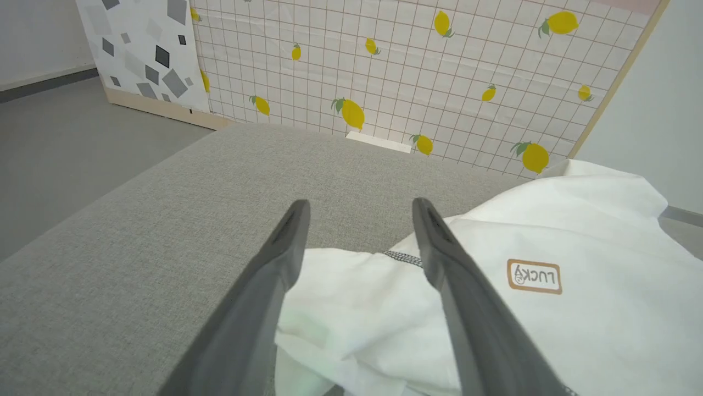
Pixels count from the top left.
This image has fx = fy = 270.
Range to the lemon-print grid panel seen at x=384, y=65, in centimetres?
~80.0 centimetres
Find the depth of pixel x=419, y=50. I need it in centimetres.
~75.4 centimetres
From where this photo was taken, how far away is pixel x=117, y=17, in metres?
~0.937 metres
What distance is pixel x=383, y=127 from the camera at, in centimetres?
~90.9 centimetres
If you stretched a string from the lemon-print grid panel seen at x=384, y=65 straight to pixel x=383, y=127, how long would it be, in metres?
~0.194 metres
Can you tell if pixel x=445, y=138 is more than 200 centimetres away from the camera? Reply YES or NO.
NO
